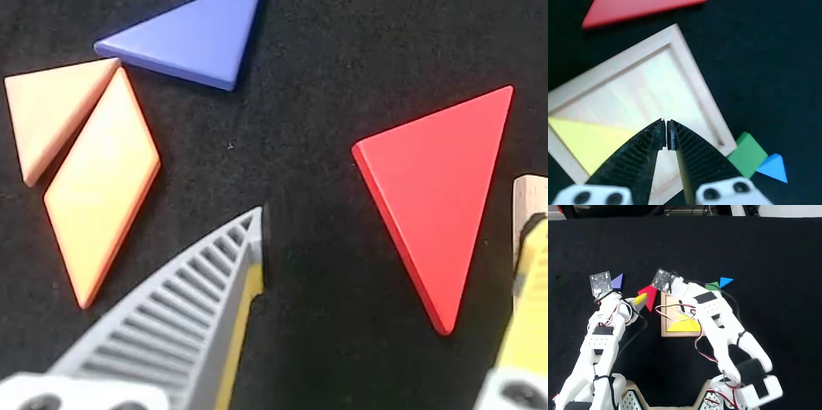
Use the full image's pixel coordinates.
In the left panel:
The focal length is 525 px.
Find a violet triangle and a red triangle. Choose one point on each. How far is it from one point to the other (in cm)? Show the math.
Violet triangle: at (189, 34), depth: about 18.6 cm
Red triangle: at (437, 192), depth: about 17.6 cm
Difference in the image plane: about 10.1 cm
Depth difference = 18.6 - 17.6 = 1.0 cm
Distance = sqrt(difference in the image plane^2 + depth difference^2) = sqrt(10.1^2 + 1.0^2) = 10.1 cm
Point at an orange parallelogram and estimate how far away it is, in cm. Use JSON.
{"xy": [102, 185], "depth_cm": 16.1}
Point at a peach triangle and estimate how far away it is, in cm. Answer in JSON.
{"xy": [50, 110], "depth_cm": 16.6}
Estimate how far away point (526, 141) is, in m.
0.203
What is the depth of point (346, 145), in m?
0.188
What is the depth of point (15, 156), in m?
0.167
